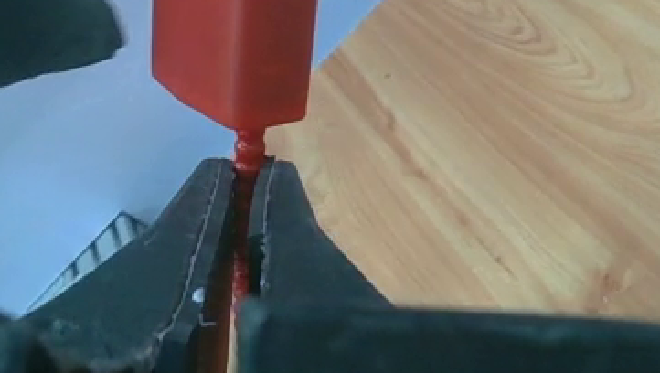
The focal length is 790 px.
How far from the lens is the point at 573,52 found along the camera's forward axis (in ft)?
1.723

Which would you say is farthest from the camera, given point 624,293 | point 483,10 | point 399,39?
point 399,39

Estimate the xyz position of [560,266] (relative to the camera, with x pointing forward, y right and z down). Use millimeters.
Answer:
(471, 131, 44)

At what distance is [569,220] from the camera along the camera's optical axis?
47.9 cm

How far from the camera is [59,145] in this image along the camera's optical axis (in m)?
0.695

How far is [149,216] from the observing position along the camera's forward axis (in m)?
0.787

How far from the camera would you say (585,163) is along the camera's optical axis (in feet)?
1.602

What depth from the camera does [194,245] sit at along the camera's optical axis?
0.100 meters

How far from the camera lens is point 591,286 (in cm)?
45.6

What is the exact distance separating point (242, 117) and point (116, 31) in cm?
8.0

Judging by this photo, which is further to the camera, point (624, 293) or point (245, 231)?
point (624, 293)

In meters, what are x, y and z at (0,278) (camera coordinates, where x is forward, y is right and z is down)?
(0.760, -0.322, 0.090)

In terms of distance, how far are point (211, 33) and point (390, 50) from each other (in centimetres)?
52.2

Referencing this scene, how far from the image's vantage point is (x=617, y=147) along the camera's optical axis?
0.480 metres

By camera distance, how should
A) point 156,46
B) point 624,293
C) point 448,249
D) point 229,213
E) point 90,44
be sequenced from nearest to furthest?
point 229,213 < point 156,46 < point 90,44 < point 624,293 < point 448,249

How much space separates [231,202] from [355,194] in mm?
474

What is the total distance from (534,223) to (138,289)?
0.431m

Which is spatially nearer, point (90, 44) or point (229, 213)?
point (229, 213)

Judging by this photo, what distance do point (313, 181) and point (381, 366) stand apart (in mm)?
592

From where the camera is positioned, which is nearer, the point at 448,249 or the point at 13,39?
the point at 13,39

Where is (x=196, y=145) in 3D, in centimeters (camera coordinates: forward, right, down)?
(75.6, -13.0, -4.1)

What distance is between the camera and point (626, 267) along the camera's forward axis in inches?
17.60

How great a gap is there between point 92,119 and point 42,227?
127mm
